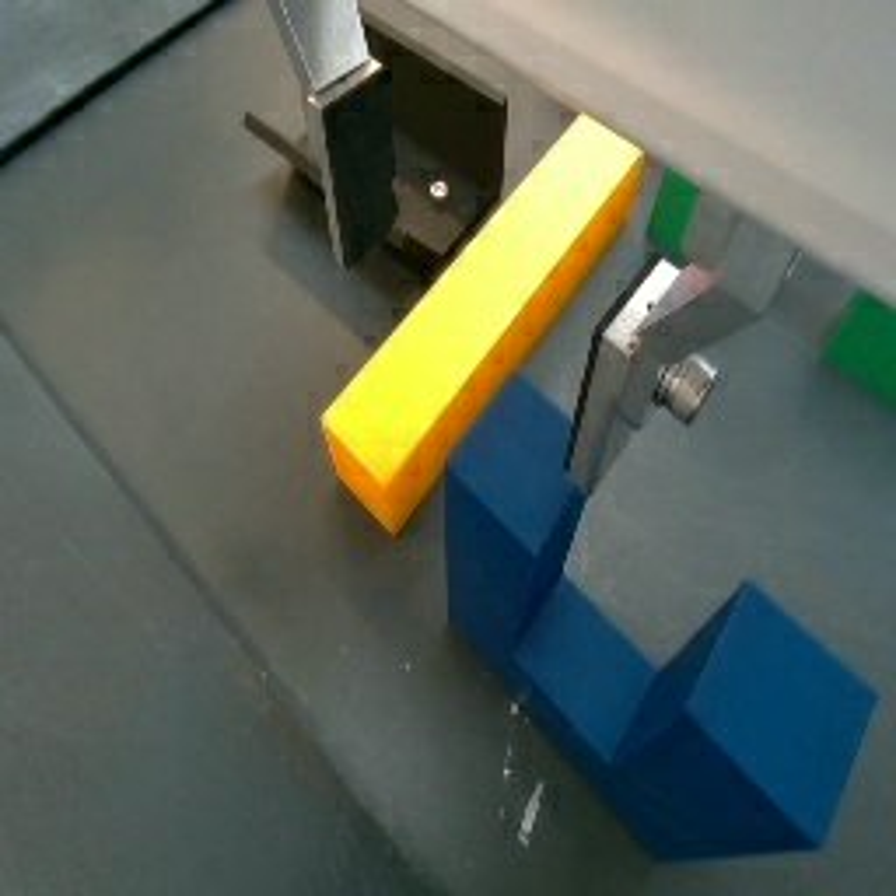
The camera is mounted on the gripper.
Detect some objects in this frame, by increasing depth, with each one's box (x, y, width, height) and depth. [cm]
1. blue U-shaped block: [444, 374, 431, 487]; 11.2 cm
2. yellow rectangular block: [322, 116, 322, 420]; 22.0 cm
3. green block: [826, 290, 70, 112]; 25.6 cm
4. green block: [648, 168, 52, 94]; 28.9 cm
5. black metal bracket: [245, 18, 263, 252]; 31.5 cm

